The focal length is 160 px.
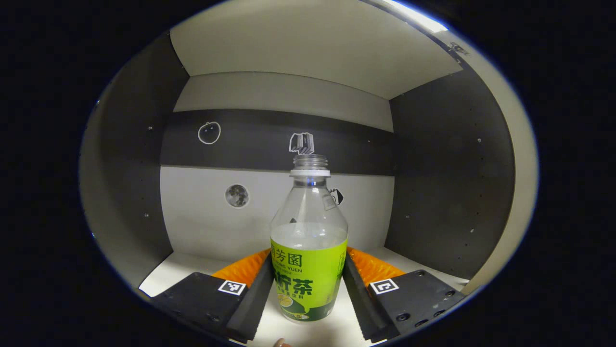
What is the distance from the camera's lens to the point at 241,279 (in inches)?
2.88

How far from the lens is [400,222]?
0.291m

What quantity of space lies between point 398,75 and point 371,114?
0.420 feet

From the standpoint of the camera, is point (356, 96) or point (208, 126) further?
point (356, 96)

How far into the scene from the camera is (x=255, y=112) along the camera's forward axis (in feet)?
0.774

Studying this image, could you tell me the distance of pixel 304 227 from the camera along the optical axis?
93 mm

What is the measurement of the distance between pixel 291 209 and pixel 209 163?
0.198 m

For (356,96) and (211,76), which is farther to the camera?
(356,96)

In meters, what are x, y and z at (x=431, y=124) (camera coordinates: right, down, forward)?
(0.245, -0.115, 0.215)

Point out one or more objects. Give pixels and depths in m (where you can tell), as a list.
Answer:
- bottle [309,260]: 0.084 m
- cabinet shelf [168,274]

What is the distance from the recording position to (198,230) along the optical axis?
0.214 metres

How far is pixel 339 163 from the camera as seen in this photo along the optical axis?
10.90 inches

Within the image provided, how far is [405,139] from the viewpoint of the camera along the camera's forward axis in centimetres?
29.1

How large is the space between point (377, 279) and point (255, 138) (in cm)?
25.8

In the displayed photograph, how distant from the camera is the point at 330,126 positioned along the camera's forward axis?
272 mm

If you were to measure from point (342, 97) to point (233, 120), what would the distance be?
0.731ft

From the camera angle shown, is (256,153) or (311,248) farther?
(256,153)

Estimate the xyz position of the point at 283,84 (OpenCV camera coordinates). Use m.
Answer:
(-0.048, -0.203, 0.249)
